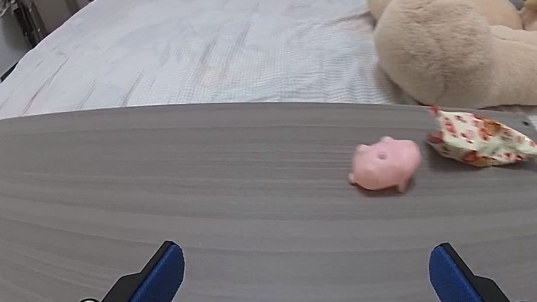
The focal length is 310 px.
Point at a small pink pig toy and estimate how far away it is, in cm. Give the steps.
Pixel: (385, 164)
Endpoints: (352, 158), (416, 170)
Span in pixels = √((416 - 352)² + (170 - 158)²) = 65 px
True span ≈ 4.6 cm
Distance = focal length × true span / span in pixels = 310 × 4.6 / 65 = 21.9 cm
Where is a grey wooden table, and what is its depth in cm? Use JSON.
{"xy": [207, 204], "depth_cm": 20.8}
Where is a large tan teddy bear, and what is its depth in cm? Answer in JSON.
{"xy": [533, 23], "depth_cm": 57.3}
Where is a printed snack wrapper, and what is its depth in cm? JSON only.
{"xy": [488, 142], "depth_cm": 22.3}
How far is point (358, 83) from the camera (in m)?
0.487
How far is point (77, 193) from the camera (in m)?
0.208
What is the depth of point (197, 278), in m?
0.171
